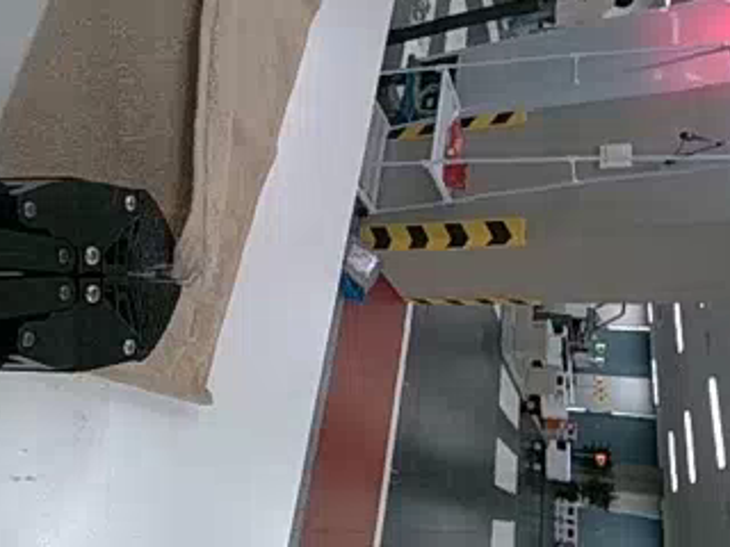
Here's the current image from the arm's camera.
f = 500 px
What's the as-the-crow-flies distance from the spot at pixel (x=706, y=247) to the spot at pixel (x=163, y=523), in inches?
That's roughly 90.9 in.

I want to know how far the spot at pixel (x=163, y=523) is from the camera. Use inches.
Close to 12.8 in.

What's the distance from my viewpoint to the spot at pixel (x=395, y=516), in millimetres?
The depth is 2997 mm.

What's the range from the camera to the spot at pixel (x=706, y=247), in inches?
80.6 in or so.

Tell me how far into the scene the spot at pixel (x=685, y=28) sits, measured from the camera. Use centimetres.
230.6 cm or so.

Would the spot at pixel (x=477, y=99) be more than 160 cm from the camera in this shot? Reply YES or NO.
YES

